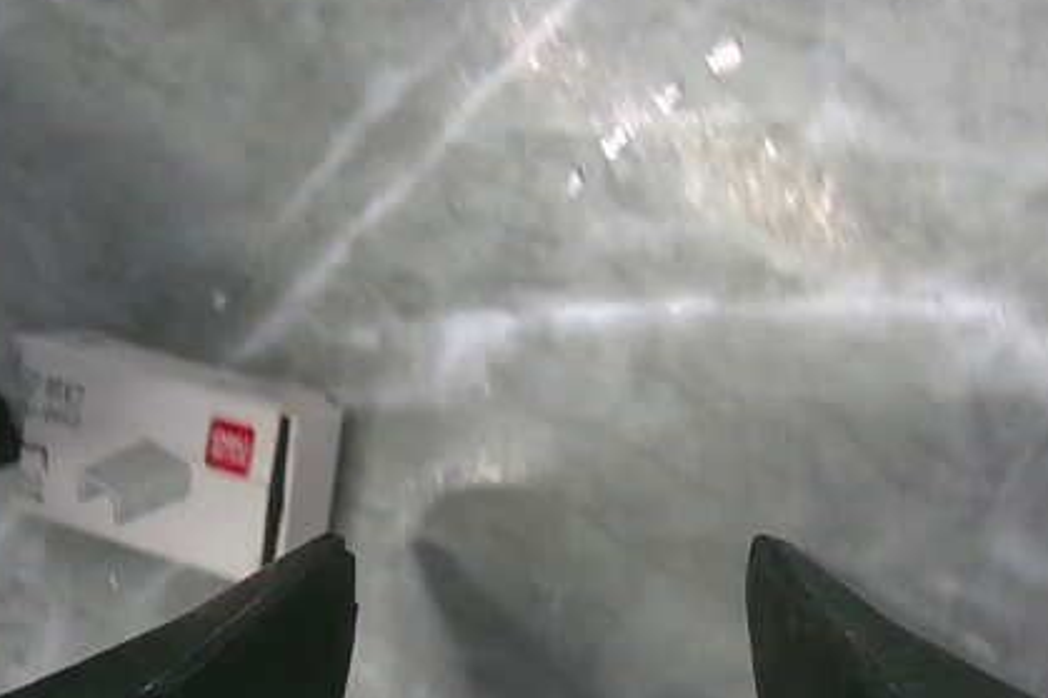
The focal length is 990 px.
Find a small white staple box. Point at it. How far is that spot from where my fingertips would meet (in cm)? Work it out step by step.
Where the fingertips would meet: pixel (548, 559), depth ≈ 14.9 cm
Small white staple box: pixel (156, 454), depth ≈ 16.0 cm
Forward = object depth - fingertip depth = 16.0 - 14.9 = 1.1 cm
Right of the fingertips ≈ -6.5 cm
Down from the fingertips ≈ -1.6 cm
Distance = sqrt(forward^2 + right^2 + down^2) = sqrt(1.1^2 + (-6.5)^2 + (-1.6)^2) = 6.8 cm
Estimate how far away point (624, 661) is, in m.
0.16
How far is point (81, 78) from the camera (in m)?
0.18
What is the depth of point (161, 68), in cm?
17.3
